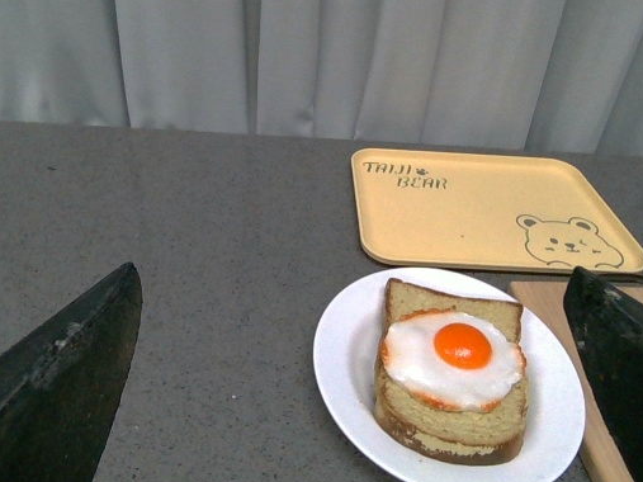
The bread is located 28.1 cm from the end effector's fingertips.
